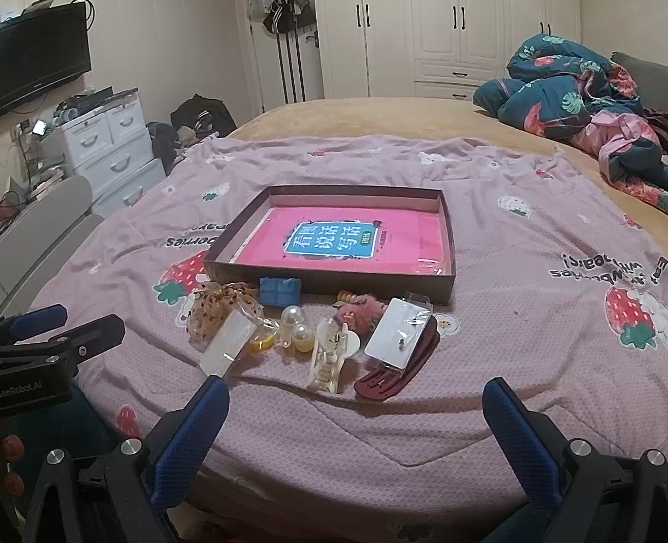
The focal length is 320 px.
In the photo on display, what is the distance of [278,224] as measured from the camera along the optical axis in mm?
501

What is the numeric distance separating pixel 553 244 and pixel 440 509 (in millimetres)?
390

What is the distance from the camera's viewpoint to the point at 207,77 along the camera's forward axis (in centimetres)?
232.9

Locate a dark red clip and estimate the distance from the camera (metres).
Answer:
(398,377), 0.256 metres

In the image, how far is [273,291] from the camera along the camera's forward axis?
33.5cm

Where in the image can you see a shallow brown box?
[236,235]

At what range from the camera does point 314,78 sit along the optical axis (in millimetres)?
2888

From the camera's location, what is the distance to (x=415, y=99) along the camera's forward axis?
4.970 ft

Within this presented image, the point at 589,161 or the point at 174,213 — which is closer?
the point at 174,213

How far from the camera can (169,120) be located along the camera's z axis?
6.572ft

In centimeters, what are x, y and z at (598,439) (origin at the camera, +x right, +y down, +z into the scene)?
(23.6, 14.7, 17.3)

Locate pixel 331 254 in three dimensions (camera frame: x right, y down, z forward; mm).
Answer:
(-4, -23, 422)

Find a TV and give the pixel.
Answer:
(27, 60)

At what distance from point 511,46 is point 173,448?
3097 millimetres

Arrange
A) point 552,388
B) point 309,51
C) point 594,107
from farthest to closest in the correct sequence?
point 309,51 > point 594,107 > point 552,388

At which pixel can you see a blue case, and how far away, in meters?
(279, 290), 0.334 meters

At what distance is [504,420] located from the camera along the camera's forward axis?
3.44 inches

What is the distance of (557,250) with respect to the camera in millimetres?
372

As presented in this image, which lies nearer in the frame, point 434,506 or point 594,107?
point 434,506

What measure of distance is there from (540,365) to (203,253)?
47.1cm

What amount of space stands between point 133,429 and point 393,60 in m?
2.872
